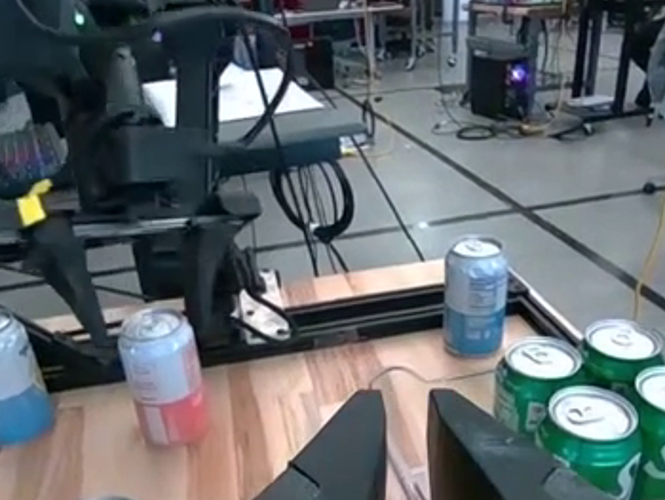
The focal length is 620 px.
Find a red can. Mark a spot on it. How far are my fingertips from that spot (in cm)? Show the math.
Where the fingertips would meet: at (404, 419), depth ≈ 10.9 cm
Red can: at (158, 354), depth ≈ 52.9 cm
Forward = object depth − fingertip depth = 52.9 − 10.9 = 42.0 cm
Right of the fingertips ≈ -16.9 cm
Down from the fingertips ≈ 1.6 cm
Total distance = √(forward² + right² + down²) = √(42.0² + (-16.9)² + 1.6²) = 45.3 cm
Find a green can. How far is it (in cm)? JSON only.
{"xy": [589, 438], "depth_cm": 37.9}
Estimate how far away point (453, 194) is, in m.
3.793
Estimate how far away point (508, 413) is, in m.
0.458
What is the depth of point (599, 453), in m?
0.378
